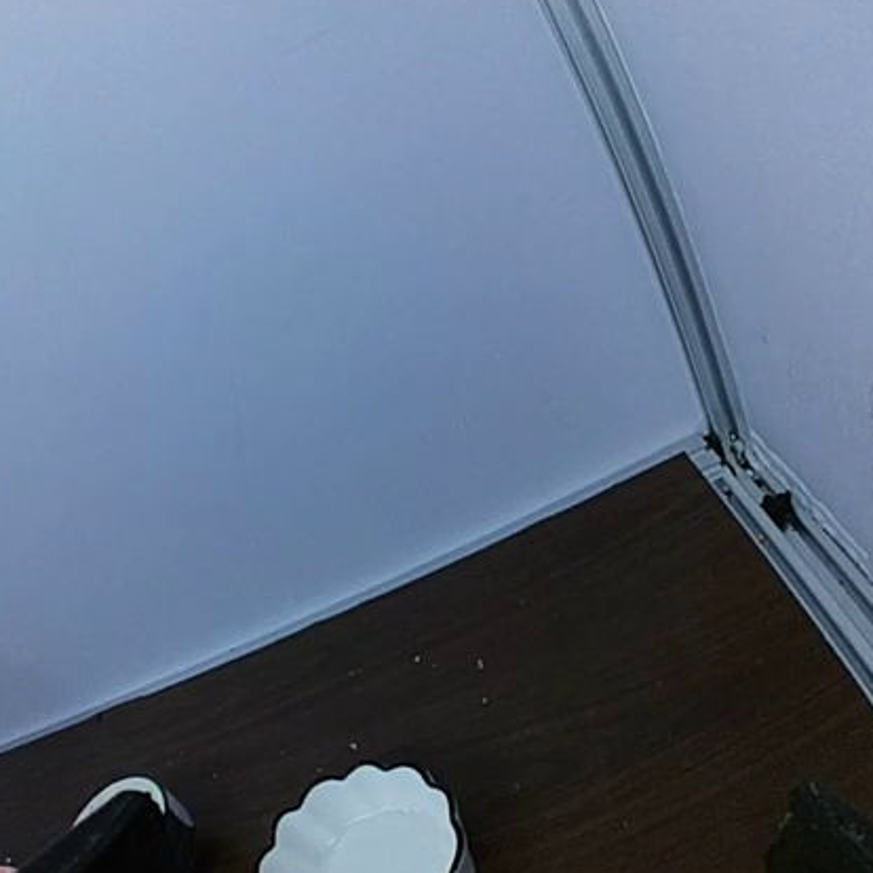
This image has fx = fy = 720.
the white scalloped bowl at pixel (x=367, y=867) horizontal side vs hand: left
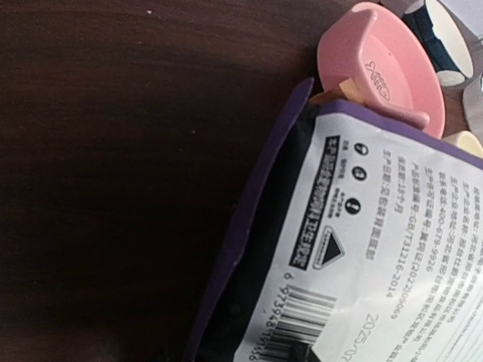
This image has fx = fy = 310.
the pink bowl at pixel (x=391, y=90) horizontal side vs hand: right
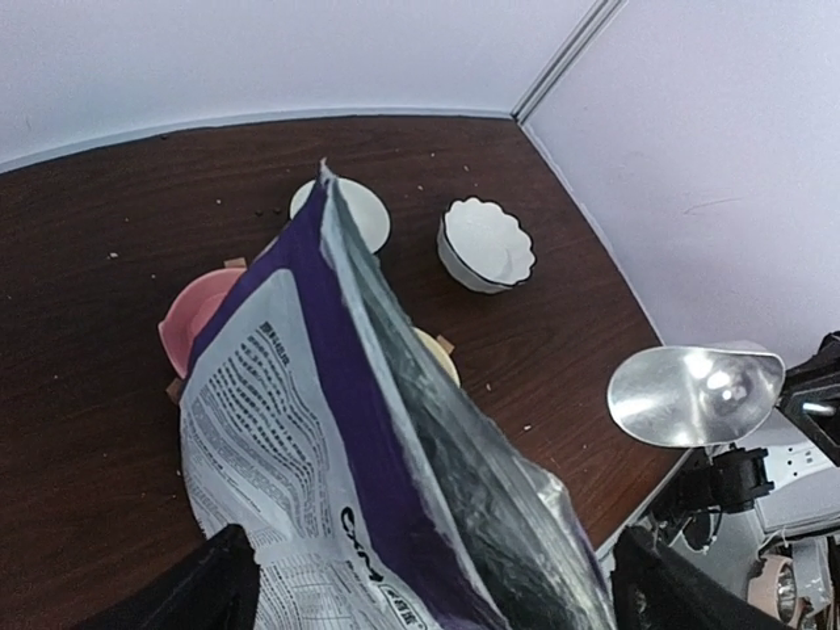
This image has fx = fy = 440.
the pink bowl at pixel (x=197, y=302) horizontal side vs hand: left
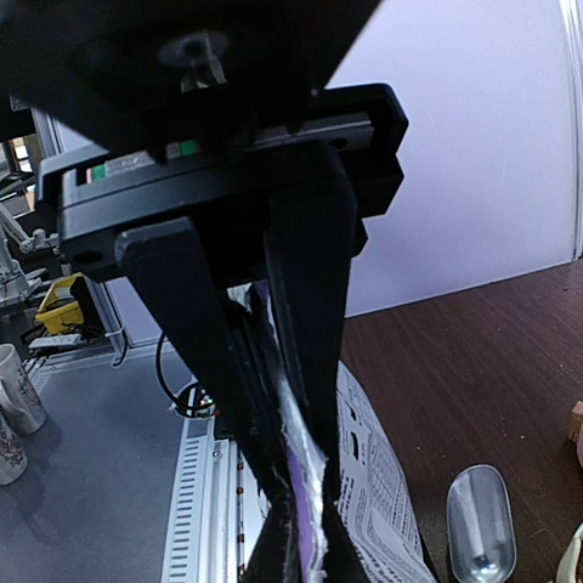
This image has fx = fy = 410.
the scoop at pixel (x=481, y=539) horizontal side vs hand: right
